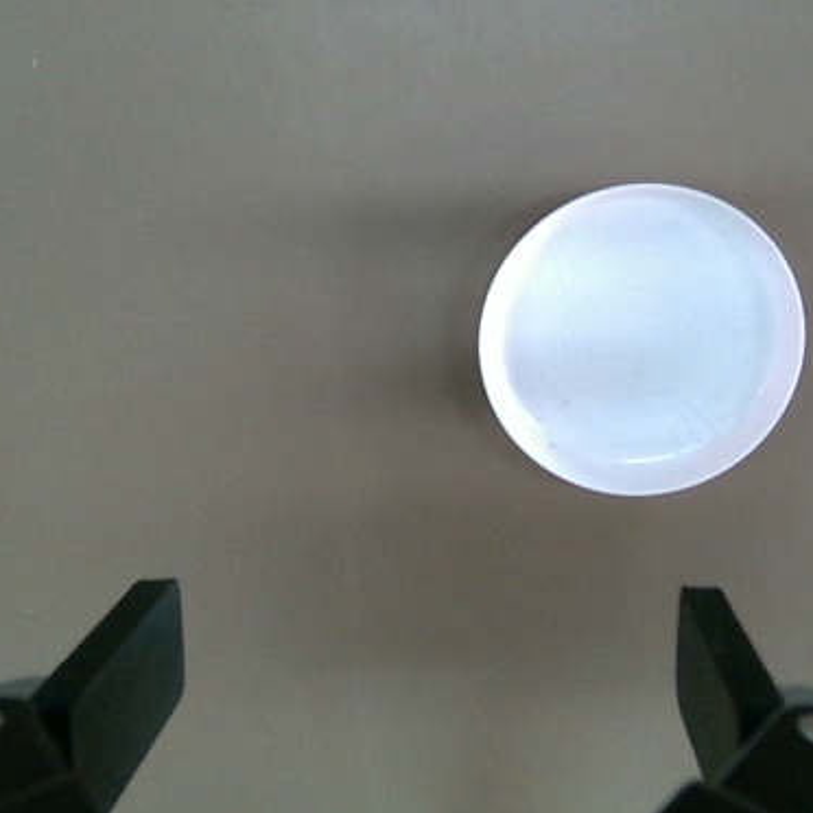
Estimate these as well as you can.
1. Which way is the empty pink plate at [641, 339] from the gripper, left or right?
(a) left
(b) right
b
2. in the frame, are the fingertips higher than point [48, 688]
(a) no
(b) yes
b
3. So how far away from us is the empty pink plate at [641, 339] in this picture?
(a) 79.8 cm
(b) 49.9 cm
b
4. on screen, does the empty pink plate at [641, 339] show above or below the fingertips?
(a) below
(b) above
b
